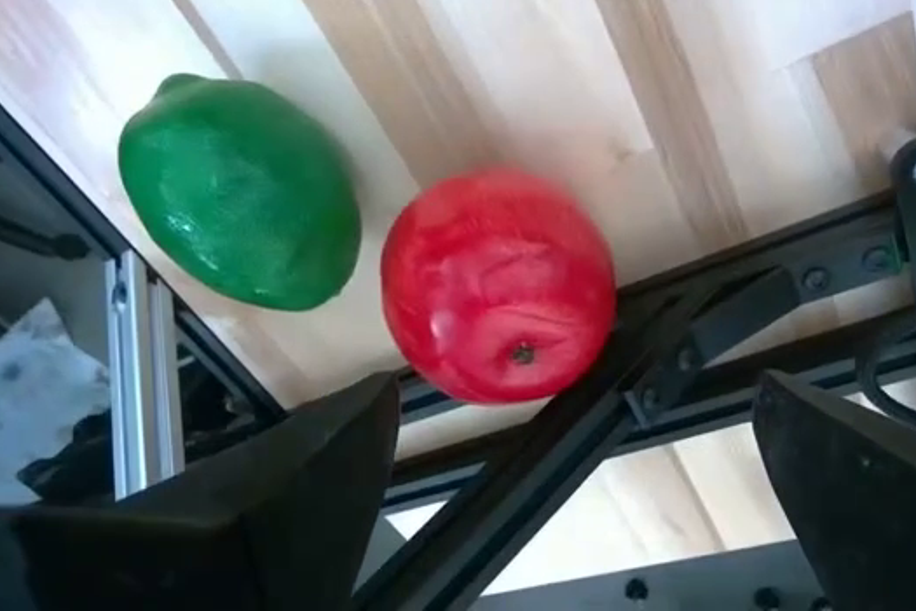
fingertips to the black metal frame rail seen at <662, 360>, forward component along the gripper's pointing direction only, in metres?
0.079 metres

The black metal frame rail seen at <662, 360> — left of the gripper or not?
nope

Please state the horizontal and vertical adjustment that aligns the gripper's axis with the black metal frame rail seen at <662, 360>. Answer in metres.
right by 0.036 metres and down by 0.031 metres

